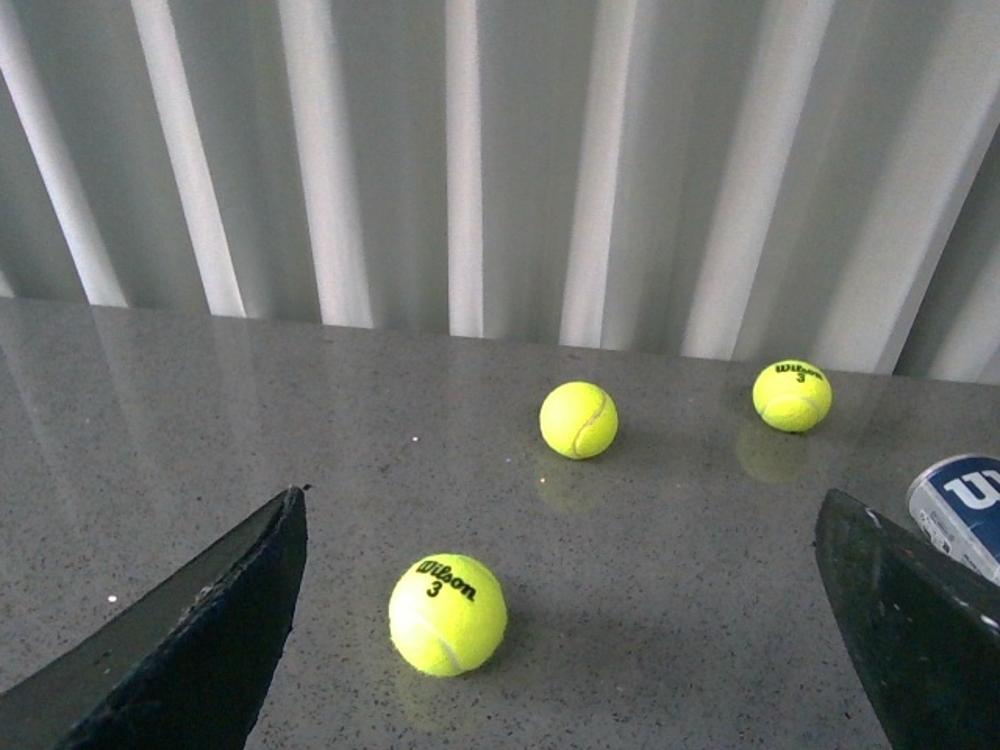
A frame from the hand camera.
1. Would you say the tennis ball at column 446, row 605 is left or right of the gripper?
Left
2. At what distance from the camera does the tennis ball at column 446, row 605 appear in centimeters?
~34.1 cm
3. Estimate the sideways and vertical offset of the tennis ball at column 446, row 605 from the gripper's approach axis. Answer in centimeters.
3.8 cm to the left; 20.6 cm down
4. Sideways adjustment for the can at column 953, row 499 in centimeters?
26.1 cm to the right
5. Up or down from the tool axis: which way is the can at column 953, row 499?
Down
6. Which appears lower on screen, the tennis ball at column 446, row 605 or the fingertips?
The tennis ball at column 446, row 605
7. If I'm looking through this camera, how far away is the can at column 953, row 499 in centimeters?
~36.6 cm
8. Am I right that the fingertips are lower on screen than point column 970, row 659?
No
